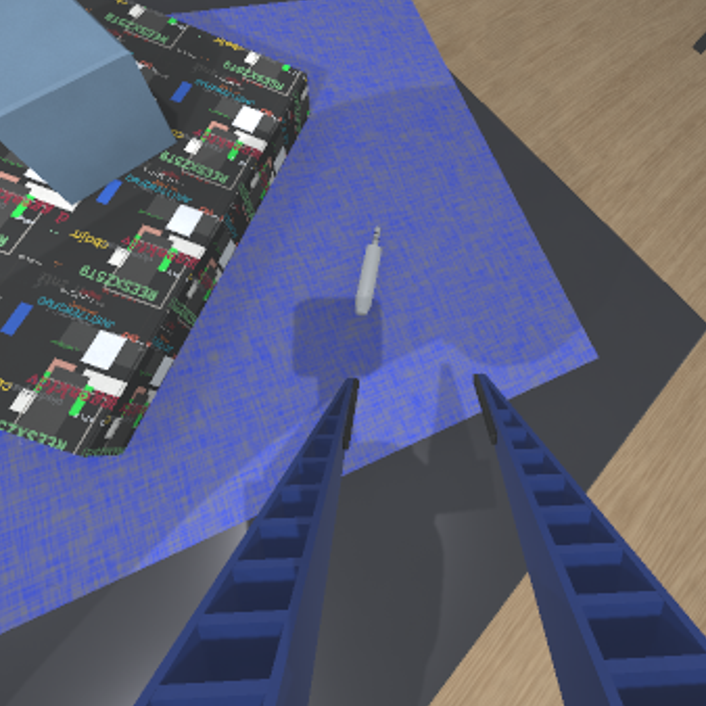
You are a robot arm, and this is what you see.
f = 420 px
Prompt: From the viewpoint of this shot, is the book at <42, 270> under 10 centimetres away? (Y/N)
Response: N.

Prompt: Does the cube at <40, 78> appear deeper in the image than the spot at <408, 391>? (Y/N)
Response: N.

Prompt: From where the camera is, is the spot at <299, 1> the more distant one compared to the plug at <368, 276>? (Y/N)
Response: Y.

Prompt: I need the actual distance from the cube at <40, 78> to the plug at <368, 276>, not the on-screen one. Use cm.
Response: It's about 15.6 centimetres.

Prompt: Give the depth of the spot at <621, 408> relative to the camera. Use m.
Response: I'd estimate 0.241 metres.

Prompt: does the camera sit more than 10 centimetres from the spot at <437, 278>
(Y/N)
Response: Y.

